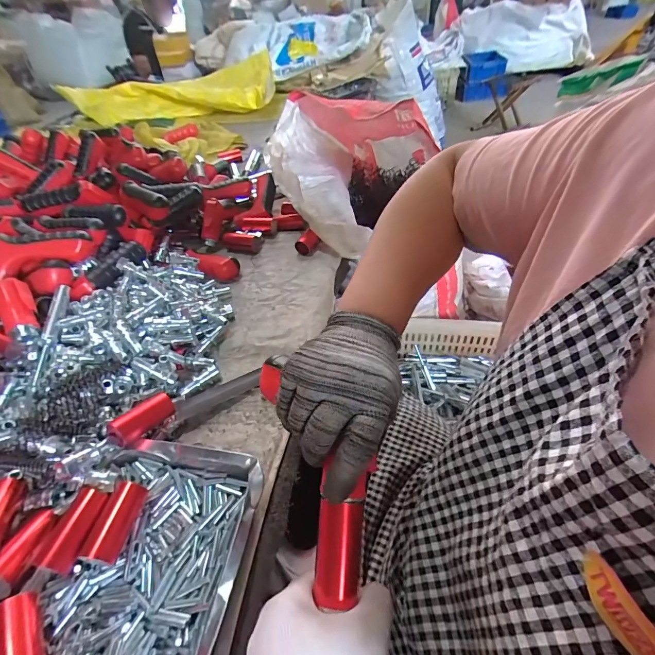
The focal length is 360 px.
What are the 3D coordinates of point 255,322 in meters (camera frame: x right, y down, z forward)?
(-0.107, -0.008, 0.528)

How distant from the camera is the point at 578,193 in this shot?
0.219m

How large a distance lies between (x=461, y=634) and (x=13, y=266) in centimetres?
62.9

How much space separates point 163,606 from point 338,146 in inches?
37.63

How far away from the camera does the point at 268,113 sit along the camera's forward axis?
1.383 meters

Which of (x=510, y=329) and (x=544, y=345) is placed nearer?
(x=544, y=345)

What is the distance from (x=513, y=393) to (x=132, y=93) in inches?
64.33

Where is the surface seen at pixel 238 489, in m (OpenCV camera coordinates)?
(-0.085, 0.154, 0.341)

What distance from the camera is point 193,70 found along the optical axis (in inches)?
74.35

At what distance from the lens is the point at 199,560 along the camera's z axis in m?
0.306

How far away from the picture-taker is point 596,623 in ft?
0.495

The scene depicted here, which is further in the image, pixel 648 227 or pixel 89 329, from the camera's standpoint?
pixel 89 329

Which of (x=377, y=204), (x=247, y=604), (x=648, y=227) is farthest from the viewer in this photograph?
(x=377, y=204)

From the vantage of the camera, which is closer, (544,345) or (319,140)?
(544,345)

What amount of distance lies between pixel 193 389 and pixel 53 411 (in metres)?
0.139

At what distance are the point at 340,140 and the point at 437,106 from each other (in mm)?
1556

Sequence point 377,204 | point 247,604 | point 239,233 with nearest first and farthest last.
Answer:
point 247,604
point 239,233
point 377,204

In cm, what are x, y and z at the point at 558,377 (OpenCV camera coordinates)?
(13.2, 2.9, 20.4)

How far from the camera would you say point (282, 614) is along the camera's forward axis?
215mm

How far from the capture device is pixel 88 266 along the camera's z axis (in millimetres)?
543

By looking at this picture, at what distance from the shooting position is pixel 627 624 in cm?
13.2

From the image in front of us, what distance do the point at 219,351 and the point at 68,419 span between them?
0.182 m

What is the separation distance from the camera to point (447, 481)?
0.263 metres
